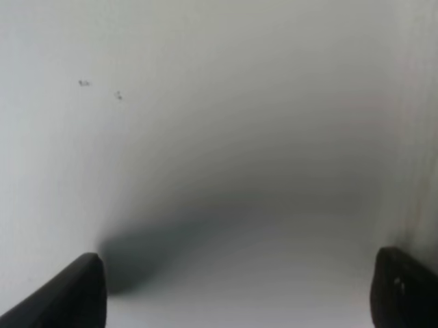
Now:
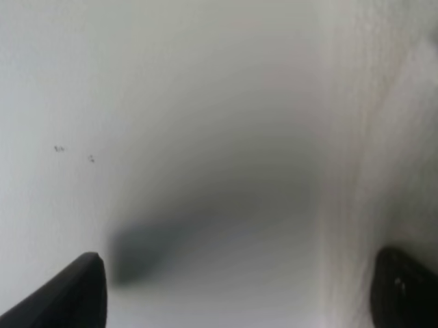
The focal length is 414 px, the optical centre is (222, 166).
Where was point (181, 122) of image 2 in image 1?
[220, 62]
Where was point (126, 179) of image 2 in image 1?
[159, 125]
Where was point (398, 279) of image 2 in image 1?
on the gripper
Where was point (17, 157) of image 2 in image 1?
[44, 98]
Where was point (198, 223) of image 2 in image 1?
[234, 175]
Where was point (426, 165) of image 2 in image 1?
out of view
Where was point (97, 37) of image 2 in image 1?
out of view
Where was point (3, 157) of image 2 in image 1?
[30, 97]
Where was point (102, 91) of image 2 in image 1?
[135, 25]
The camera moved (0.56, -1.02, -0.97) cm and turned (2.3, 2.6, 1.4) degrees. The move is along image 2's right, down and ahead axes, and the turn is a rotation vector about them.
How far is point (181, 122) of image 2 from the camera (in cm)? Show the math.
In image 1: (220, 62)
Lens distortion: small
Corrected for the turn = (220, 62) rotated by (-2.3, -2.6, -1.4) degrees = (199, 80)
Disparity in y = 80 − 122 = -42 px
Pixels from centre = 80 − 166 = -86 px
Depth = (focal length × move down − pixels from centre × move ahead) ÷ disparity = (414 × (-1.02) − (-86) × (-0.97)) ÷ (-42) = (-422.28 − 83.42) ÷ (-42) = -505.7 ÷ (-42) = 12.0 cm
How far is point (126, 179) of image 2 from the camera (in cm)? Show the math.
In image 1: (159, 125)
Lens distortion: small
Corrected for the turn = (159, 125) rotated by (-2.3, -2.6, -1.4) degrees = (139, 143)
Disparity in y = 143 − 179 = -36 px
Pixels from centre = 143 − 166 = -23 px
Depth = (focal length × move down − pixels from centre × move ahead) ÷ disparity = (414 × (-1.02) − (-23) × (-0.97)) ÷ (-36) = (-422.28 − 22.31) ÷ (-36) = -444.59 ÷ (-36) = 12.3 cm
